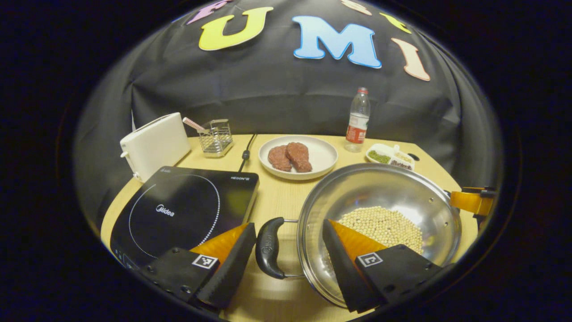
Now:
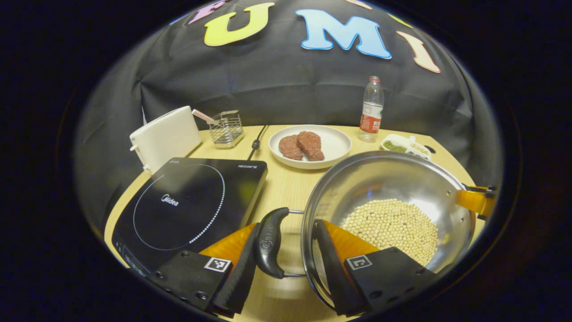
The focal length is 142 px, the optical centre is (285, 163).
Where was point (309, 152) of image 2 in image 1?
[298, 163]
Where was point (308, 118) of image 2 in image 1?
[295, 127]
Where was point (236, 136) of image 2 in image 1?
[226, 145]
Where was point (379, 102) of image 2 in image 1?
[365, 113]
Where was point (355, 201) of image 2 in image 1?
[342, 209]
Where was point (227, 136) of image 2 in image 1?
[216, 145]
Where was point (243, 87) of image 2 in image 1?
[233, 95]
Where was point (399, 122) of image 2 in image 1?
[384, 130]
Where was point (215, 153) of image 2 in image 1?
[204, 162]
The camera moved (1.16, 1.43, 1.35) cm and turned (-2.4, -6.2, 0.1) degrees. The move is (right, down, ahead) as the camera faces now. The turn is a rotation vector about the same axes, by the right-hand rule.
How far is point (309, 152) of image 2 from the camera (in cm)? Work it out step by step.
In image 1: (298, 163)
Lens distortion: small
With the camera's turn undone = (298, 163) rotated by (2.4, 6.2, -0.1) degrees = (314, 157)
Shift in x = 314 − 309 = 5 px, too small to triangulate
Estimated depth ≈ 31.9 cm
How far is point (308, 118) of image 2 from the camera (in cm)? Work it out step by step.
In image 1: (295, 127)
Lens distortion: too large to triangulate
Estimated depth ≈ 52.4 cm
